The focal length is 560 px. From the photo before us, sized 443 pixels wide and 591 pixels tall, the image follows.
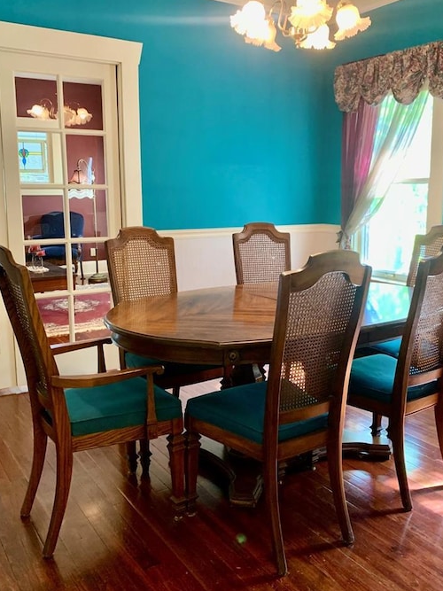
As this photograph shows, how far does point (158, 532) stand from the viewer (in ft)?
7.21

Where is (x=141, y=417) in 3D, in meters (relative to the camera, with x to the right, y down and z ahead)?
(-0.30, 0.46, 2.16)

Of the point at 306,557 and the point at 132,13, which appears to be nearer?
the point at 306,557

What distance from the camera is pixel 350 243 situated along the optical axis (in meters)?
4.75

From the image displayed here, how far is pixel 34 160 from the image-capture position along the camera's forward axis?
147 inches

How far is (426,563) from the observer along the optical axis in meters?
1.97

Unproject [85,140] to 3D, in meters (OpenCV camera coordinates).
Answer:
(-0.93, -1.06, 3.89)

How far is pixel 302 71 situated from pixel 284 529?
380 centimetres

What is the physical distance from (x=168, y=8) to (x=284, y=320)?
3.13 m

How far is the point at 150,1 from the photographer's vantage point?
3945 mm

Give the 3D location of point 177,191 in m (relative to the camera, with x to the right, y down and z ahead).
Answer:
(-0.33, -0.78, 4.26)

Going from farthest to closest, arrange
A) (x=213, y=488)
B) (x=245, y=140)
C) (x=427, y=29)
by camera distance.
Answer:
(x=245, y=140) > (x=427, y=29) > (x=213, y=488)

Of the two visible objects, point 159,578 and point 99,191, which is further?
point 99,191

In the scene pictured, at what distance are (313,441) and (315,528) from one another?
1.30 ft

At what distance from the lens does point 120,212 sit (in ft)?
13.3

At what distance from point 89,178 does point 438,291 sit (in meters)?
2.60

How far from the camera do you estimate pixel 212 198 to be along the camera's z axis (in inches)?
174

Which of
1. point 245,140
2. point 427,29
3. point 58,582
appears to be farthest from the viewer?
point 245,140

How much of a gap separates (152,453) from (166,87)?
103 inches

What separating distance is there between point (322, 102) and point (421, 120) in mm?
1097

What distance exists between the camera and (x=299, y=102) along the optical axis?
4747 mm

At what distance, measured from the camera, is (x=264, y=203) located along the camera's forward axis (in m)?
4.70

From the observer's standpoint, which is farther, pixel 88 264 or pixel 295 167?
pixel 295 167
